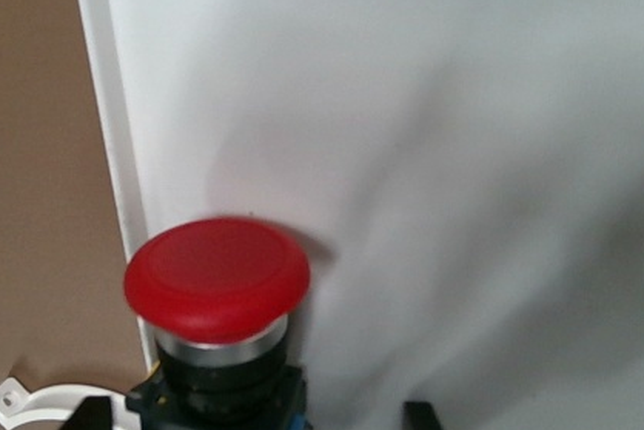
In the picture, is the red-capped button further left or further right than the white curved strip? right
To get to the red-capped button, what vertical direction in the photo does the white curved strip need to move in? up
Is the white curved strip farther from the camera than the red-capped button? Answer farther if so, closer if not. farther
